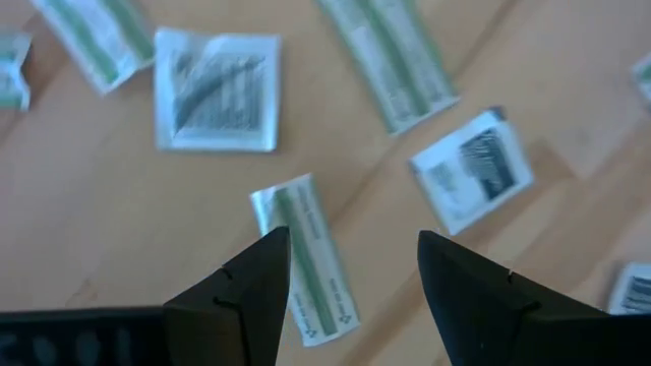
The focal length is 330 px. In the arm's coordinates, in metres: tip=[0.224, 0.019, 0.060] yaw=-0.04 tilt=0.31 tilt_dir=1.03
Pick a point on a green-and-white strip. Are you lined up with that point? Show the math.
Green-and-white strip: at (286, 203)
Where the gripper would land: (330, 213)
Gap right in the image: about -0.023 m
Gap up in the image: about 0.006 m
Image right, in the arm's axes = (cos(yaw), sin(yaw)) = (cos(-0.04), sin(-0.04)) = (0.999, -0.040)
Image up, in the arm's axes = (-sin(yaw), cos(yaw)) = (0.040, 0.999)
Move = gap right * image right + gap up * image up = -0.023 * (0.999, -0.040) + 0.006 * (0.040, 0.999) = (-0.023, 0.007) m
New position = tip + move = (0.224, 0.019) + (-0.023, 0.007) = (0.201, 0.026) m
Length of the move = sqrt((-0.023)^2 + 0.007^2) = 0.024 m
Lined up (within 0.02 m)? 0.024 >= 0.02, so no
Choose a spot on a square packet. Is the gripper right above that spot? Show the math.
Square packet: at (471, 169)
Where the gripper would land: (330, 213)
Gap right in the image: about 0.075 m
Gap up in the image: about 0.023 m
Image right, in the arm's axes = (cos(yaw), sin(yaw)) = (cos(-0.04), sin(-0.04)) = (0.999, -0.040)
Image up, in the arm's axes = (-sin(yaw), cos(yaw)) = (0.040, 0.999)
Move = gap right * image right + gap up * image up = 0.075 * (0.999, -0.040) + 0.023 * (0.040, 0.999) = (0.076, 0.020) m
New position = tip + move = (0.224, 0.019) + (0.076, 0.020) = (0.300, 0.039) m
Length of the move = sqrt(0.076^2 + 0.020^2) = 0.079 m
Lined up (within 0.02 m)? 0.079 >= 0.02, so no
